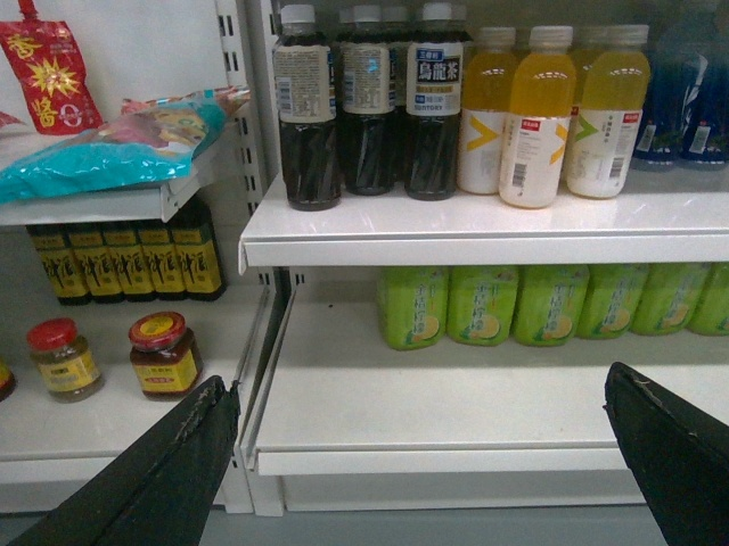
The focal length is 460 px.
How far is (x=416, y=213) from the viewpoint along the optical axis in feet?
1.750

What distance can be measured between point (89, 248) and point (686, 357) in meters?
0.997

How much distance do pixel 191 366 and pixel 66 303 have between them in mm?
371

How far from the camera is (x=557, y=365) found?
0.691m

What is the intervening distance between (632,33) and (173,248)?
737 mm

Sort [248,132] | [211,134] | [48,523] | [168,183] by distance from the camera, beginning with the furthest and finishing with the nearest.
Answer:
[248,132]
[211,134]
[168,183]
[48,523]

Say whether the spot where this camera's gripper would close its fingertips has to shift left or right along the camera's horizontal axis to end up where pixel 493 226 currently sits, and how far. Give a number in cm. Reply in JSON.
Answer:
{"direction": "right", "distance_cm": 12.3}

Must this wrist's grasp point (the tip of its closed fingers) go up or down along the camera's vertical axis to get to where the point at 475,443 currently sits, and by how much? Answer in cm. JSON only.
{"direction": "down", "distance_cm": 18.5}

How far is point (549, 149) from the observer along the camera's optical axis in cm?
49.4

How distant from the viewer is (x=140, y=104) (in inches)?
28.26

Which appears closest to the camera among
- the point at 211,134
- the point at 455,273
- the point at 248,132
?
the point at 211,134

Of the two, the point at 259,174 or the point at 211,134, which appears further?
the point at 259,174

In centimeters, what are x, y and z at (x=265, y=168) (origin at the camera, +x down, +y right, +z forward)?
(-20.1, -19.1, 82.7)

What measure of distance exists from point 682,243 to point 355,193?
37.3cm

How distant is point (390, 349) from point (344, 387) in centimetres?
10.4

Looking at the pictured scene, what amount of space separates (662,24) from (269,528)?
906mm

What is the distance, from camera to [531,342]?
0.723m

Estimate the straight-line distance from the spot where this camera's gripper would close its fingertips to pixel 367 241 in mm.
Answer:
389

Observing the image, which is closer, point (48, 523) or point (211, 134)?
point (48, 523)

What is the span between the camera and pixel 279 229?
0.506 metres

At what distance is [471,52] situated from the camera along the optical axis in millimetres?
512

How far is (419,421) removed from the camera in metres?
0.609

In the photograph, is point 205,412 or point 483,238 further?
point 483,238

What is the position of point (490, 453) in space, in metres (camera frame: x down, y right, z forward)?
(0.219, 0.149, 0.573)

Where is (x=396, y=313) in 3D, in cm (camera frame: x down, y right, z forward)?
(5.0, 3.7, 69.1)

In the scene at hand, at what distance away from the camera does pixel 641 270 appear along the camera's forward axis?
67.6 cm

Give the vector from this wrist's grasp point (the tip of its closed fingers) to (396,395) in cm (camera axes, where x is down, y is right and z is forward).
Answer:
(14.1, 2.6, 54.9)
